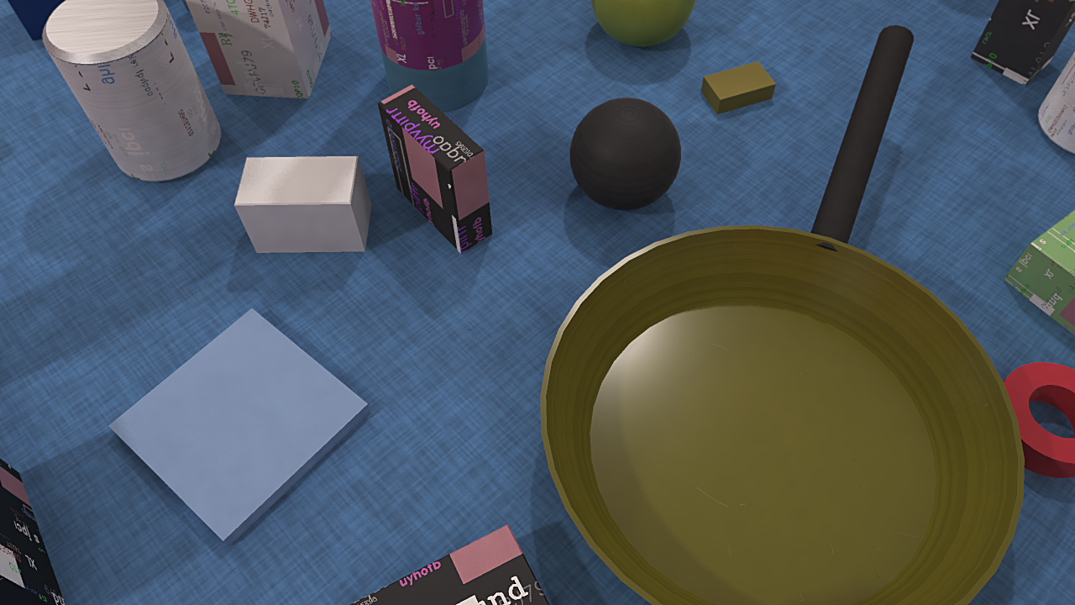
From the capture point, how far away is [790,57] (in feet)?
2.132

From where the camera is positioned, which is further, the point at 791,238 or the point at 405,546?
the point at 791,238

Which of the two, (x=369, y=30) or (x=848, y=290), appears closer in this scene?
(x=848, y=290)

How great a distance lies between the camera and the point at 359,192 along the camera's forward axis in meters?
0.538

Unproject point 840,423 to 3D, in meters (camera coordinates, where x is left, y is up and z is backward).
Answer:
(-0.168, -0.067, -0.474)

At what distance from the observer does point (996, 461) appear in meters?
0.427

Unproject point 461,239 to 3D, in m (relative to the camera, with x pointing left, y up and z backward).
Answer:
(0.048, 0.039, -0.539)

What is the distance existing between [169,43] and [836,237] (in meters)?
0.419

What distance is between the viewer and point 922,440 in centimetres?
46.7

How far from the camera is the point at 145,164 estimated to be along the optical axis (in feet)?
1.871

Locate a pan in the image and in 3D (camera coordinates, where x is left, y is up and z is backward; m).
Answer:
(783, 412), at (-0.138, -0.062, -0.478)

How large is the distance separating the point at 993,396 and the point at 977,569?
95 millimetres

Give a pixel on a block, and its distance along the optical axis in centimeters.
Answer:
(737, 87), 61.2 centimeters

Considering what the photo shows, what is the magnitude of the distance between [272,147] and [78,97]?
0.124 metres

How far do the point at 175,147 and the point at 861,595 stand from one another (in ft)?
1.616

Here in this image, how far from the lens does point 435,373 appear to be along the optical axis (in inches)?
19.73

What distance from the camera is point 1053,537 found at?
1.444 feet

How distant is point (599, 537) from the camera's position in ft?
1.338
